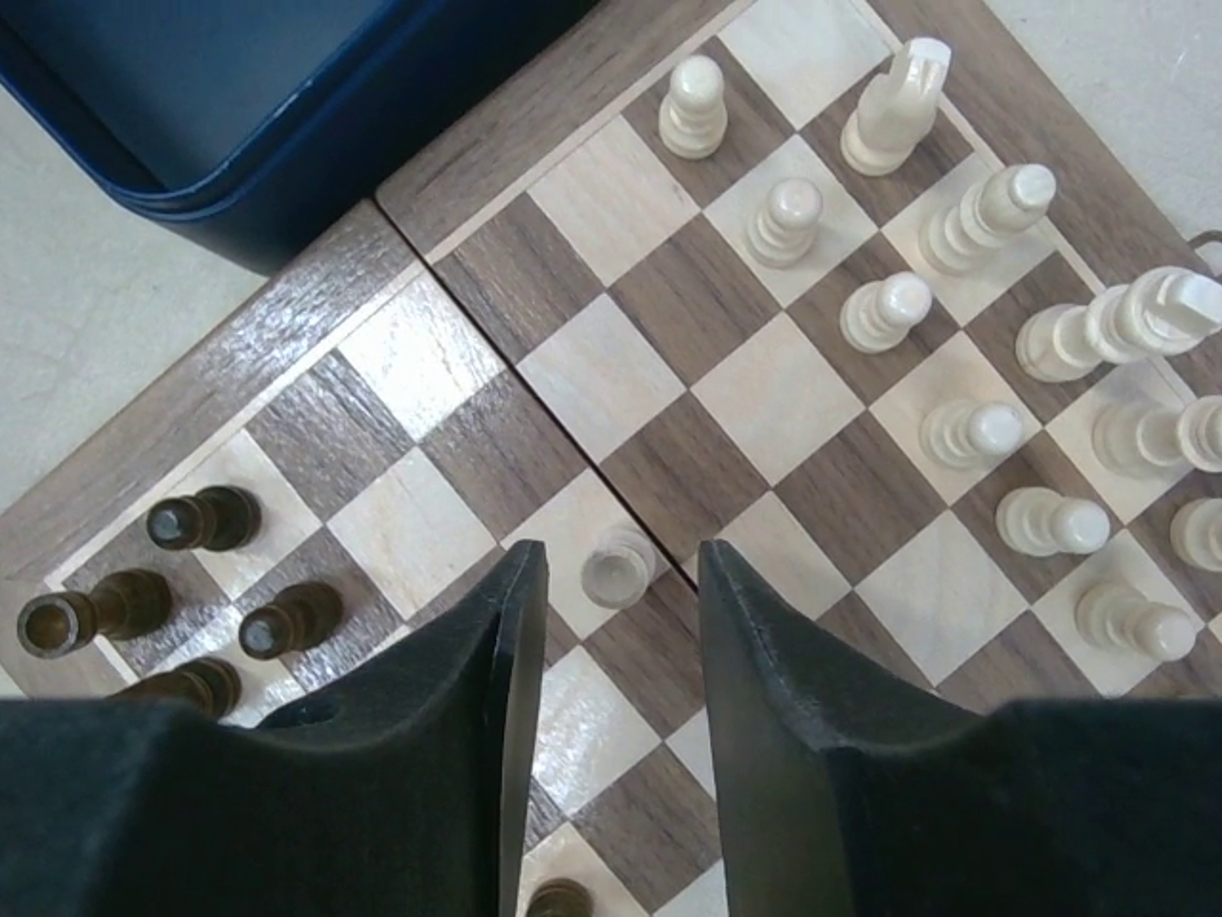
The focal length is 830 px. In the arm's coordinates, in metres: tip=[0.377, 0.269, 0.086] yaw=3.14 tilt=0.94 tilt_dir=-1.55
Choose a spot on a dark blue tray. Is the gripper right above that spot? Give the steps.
Dark blue tray: at (235, 109)
Spot straight below the gripper: (631, 545)
Gap right in the image: about -0.107 m
Gap up in the image: about 0.117 m
Image right, in the arm's axes = (cos(yaw), sin(yaw)) = (cos(3.14), sin(3.14)) = (-1.000, 0.002)
Image up, in the arm's axes = (-sin(yaw), cos(yaw)) = (-0.002, -1.000)
Move = gap right * image right + gap up * image up = -0.107 * (-1.000, 0.002) + 0.117 * (-0.002, -1.000) = (0.107, -0.117) m
New position = tip + move = (0.377, 0.269) + (0.107, -0.117) = (0.484, 0.152) m
Length of the move = sqrt(0.107^2 + (-0.117)^2) = 0.159 m
Lined up (within 0.02 m)? 0.159 >= 0.02, so no
